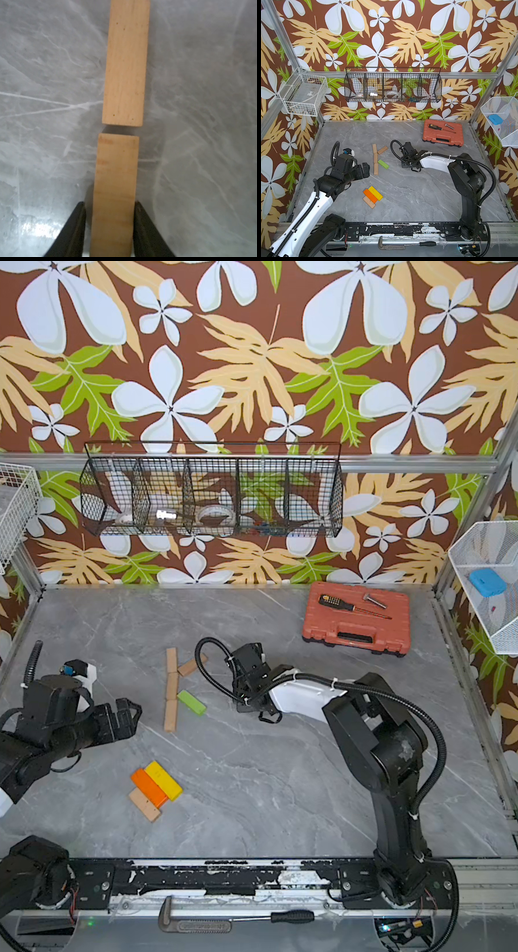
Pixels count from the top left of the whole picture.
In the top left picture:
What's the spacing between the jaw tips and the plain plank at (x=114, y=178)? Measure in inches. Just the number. 1.0
